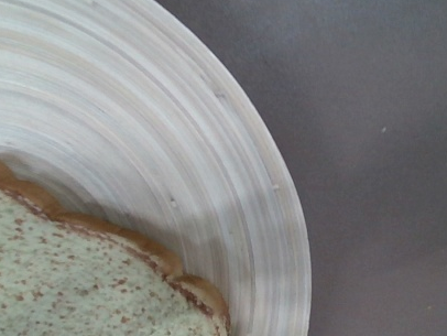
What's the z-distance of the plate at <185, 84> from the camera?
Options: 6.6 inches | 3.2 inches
6.6 inches

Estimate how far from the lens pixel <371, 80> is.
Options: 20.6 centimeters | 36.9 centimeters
20.6 centimeters

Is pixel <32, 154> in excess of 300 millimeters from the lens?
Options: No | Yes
No

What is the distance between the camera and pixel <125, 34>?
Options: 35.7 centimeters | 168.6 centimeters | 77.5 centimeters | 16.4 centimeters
16.4 centimeters

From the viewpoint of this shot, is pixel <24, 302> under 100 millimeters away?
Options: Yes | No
No

